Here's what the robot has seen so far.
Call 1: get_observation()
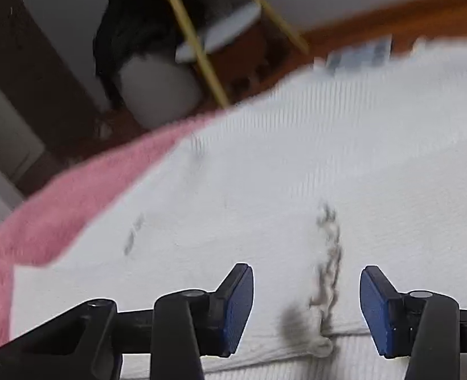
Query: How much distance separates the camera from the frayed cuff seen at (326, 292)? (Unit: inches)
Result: Its depth is about 6.8 inches.
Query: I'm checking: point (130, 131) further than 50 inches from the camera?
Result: Yes.
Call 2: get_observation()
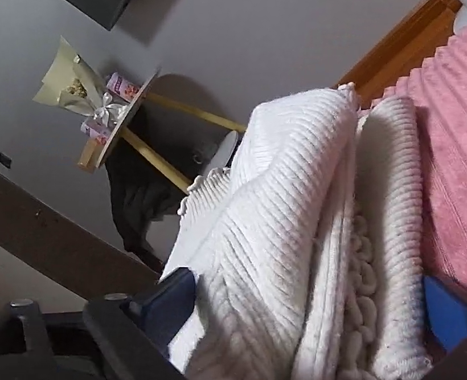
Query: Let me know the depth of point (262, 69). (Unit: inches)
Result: 65.1 inches or so.
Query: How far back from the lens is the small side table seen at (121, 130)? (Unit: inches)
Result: It's roughly 62.7 inches from the lens.
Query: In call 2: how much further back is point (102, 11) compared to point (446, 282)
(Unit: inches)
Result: About 54.5 inches further away.
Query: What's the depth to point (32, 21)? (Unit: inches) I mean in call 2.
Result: It's roughly 66.2 inches from the lens.
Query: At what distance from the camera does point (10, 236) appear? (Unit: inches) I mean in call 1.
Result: I'd say 20.3 inches.
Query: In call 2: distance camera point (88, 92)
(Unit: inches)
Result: Roughly 61.5 inches.
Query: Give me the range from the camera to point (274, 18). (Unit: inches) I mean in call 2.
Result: I'd say 59.0 inches.
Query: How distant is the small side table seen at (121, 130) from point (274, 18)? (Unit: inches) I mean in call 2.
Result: Straight line: 28.2 inches.
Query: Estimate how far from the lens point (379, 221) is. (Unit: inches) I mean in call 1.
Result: Looks like 8.0 inches.
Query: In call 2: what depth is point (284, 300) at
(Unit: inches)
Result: That's 4.5 inches.
